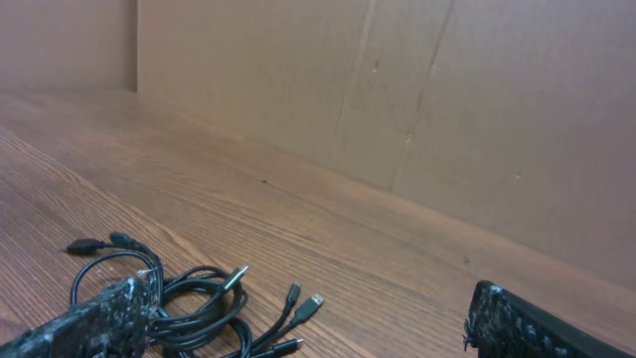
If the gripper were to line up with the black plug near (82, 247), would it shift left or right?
Left.
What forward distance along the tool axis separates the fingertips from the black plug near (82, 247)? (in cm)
Roughly 21.2 centimeters.
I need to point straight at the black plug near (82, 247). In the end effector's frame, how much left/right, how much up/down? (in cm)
Left by 25.5 centimeters; down by 14.3 centimeters.
